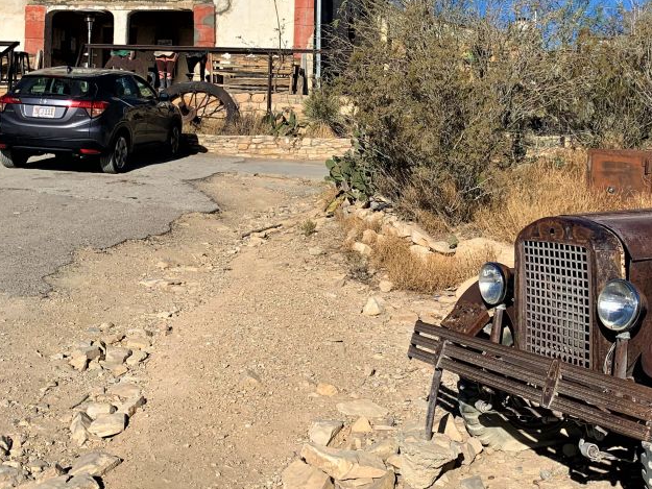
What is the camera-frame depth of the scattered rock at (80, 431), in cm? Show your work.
Edges: (82, 411), (78, 446)
True size across the view ≈ 17.3 cm
Size in the image = √((82 - 78)² + (446 - 411)²) = 35 px
Focal length ≈ 780 px
Depth = focal length × true size / size in the image = 780 × 17.3 / 35 = 385.5 cm
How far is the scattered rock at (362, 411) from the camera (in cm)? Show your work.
Edges: (336, 405), (387, 412)
True size across the view ≈ 27.5 cm
Size in the image = √((387 - 336)² + (412 - 405)²) = 51 px
Depth = focal length × true size / size in the image = 780 × 27.5 / 51 = 420.6 cm
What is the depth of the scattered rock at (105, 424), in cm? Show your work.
Edges: (87, 430), (128, 420)
True size across the view ≈ 20.7 cm
Size in the image = √((128 - 87)² + (430 - 420)²) = 42 px
Depth = focal length × true size / size in the image = 780 × 20.7 / 42 = 384.4 cm
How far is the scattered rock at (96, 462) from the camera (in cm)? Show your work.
Edges: (74, 460), (120, 463)
True size across the view ≈ 20.8 cm
Size in the image = √((120 - 74)² + (463 - 460)²) = 46 px
Depth = focal length × true size / size in the image = 780 × 20.8 / 46 = 352.7 cm
